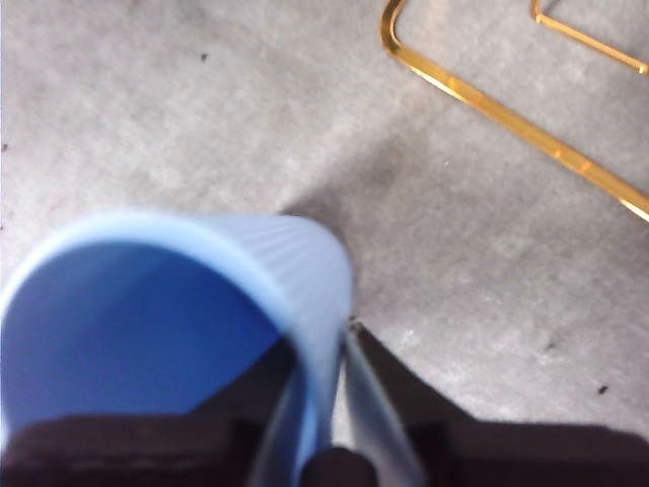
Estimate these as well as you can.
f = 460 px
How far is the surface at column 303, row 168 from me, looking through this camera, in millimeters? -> Around 198 millimeters.
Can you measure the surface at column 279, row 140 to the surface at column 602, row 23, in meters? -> Roughly 0.130 meters.
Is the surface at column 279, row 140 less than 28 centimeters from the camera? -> yes
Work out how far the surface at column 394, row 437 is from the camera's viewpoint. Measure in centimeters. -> It's roughly 8.0 centimeters from the lens.
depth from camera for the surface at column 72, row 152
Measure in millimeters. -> About 226 millimeters from the camera.
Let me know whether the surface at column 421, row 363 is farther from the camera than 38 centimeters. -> no
